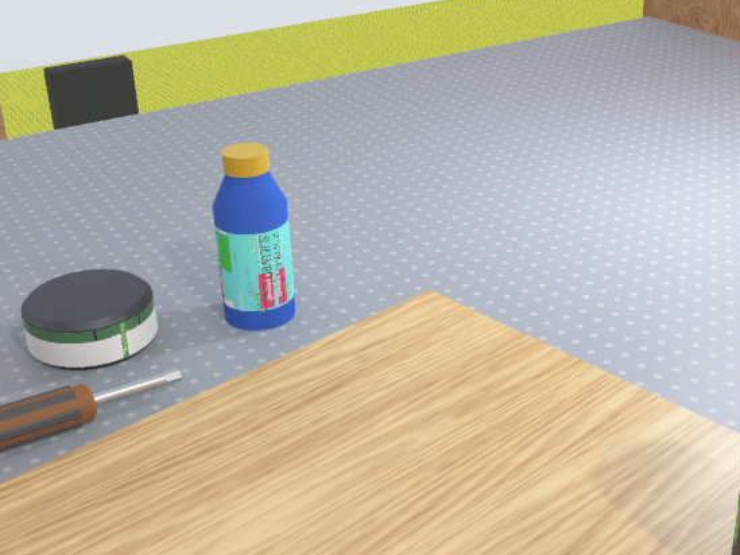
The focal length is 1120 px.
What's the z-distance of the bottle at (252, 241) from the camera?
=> About 0.731 m.
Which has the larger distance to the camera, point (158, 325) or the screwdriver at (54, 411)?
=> Point (158, 325).
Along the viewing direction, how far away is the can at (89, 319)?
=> About 0.710 m.
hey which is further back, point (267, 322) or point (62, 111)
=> Point (62, 111).
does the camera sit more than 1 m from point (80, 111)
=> Yep.
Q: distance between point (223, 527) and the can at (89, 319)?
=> About 0.198 m.
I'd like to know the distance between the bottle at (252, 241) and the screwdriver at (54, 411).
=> About 0.168 m.
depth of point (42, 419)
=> About 0.643 m.
